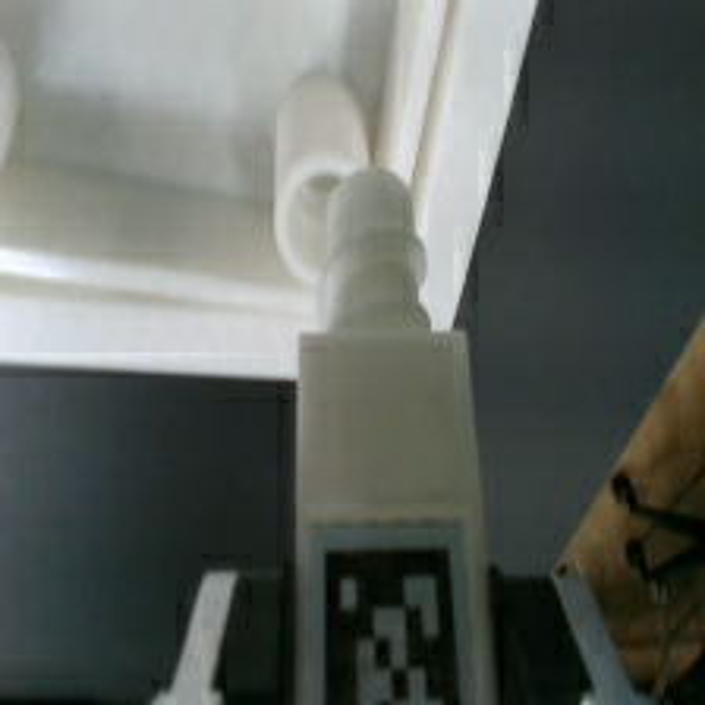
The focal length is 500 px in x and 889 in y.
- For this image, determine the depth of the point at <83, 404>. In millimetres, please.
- 223 millimetres
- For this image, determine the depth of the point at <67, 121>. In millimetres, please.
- 164 millimetres
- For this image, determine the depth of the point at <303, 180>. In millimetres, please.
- 158 millimetres
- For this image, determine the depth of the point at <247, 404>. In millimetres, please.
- 233 millimetres
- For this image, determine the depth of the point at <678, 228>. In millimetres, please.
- 214 millimetres
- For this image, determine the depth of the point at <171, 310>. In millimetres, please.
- 175 millimetres
